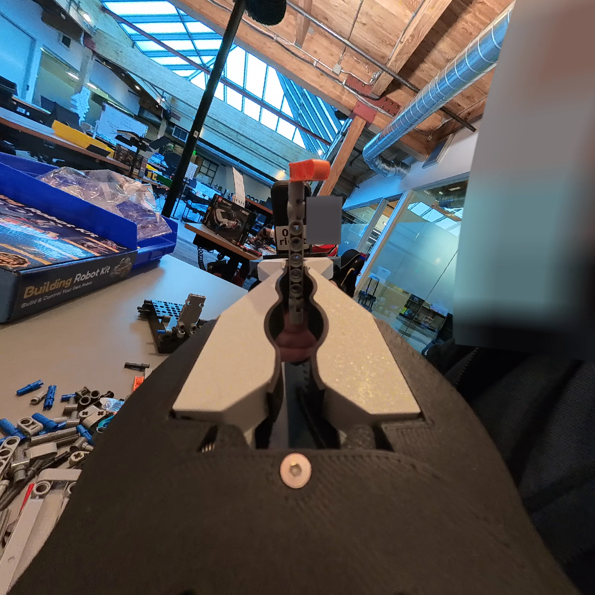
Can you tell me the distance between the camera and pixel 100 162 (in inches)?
91.26

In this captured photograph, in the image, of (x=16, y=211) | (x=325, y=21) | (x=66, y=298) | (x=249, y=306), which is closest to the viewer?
(x=249, y=306)

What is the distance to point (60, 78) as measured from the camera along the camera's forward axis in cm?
490.4

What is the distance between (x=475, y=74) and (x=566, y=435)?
2771 millimetres

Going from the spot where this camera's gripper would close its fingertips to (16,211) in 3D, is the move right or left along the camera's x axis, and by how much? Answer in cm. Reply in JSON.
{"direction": "left", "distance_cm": 40.4}

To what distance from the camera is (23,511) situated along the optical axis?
0.135 meters

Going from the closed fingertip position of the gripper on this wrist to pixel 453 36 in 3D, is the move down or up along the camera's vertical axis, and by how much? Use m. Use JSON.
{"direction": "up", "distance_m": 2.664}

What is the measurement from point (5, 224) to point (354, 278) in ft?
7.901

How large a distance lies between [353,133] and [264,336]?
14.739 feet

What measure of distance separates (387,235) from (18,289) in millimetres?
4557

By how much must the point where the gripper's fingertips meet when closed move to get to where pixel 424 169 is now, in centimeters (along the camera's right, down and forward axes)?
(195.1, -196.4, 369.5)

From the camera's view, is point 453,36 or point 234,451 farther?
point 453,36

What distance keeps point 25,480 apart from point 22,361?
12.3cm

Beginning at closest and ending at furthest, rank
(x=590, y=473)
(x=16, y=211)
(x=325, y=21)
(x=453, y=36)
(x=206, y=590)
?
1. (x=206, y=590)
2. (x=590, y=473)
3. (x=16, y=211)
4. (x=453, y=36)
5. (x=325, y=21)

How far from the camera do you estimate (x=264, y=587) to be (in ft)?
0.120

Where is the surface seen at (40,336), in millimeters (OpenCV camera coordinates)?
(-267, 41, 260)

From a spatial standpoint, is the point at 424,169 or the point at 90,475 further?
the point at 424,169

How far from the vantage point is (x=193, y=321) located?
344 mm

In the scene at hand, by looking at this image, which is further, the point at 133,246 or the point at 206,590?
the point at 133,246

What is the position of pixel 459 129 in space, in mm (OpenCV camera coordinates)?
(2197, -2277, 3387)

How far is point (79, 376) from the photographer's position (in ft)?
0.785

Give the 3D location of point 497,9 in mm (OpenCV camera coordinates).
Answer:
(1769, -2544, 2207)

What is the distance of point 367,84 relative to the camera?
352.3cm

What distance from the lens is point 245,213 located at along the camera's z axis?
1.756m

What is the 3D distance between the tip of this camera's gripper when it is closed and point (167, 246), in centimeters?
54.9

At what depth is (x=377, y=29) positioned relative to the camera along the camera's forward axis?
2937 millimetres

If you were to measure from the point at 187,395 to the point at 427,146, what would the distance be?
492.2 centimetres
